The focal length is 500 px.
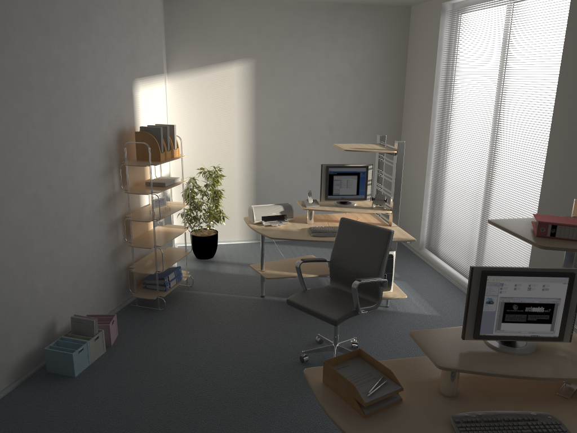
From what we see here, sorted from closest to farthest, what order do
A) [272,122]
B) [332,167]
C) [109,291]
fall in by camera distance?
[109,291], [332,167], [272,122]

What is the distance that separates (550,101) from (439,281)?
85.8 inches

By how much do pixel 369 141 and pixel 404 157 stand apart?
19.8 inches

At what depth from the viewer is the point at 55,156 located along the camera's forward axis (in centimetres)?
374

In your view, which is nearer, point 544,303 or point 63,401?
point 544,303

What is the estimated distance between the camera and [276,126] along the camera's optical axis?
630 cm

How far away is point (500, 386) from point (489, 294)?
46 cm

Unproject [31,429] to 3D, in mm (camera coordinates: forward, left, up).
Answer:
(3109, 1597, -1327)

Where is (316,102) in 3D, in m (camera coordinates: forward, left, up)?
(6.31, -0.36, 1.43)

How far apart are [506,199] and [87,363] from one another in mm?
3841

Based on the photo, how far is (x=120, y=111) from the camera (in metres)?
4.46

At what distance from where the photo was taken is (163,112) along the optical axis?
5186mm

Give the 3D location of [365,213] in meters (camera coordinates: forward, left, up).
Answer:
(5.36, -0.82, 0.03)

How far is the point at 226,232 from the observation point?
258 inches

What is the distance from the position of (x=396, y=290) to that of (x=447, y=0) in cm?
313

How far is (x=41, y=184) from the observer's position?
3625 millimetres

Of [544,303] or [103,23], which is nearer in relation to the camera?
[544,303]

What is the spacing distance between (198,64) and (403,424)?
16.1 feet

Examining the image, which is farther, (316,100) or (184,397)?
(316,100)

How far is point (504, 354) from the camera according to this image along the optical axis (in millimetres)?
2368

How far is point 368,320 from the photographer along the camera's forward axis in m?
4.57

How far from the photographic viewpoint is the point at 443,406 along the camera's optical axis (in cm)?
224

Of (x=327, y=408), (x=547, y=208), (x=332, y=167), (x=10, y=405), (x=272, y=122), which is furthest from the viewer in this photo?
(x=272, y=122)
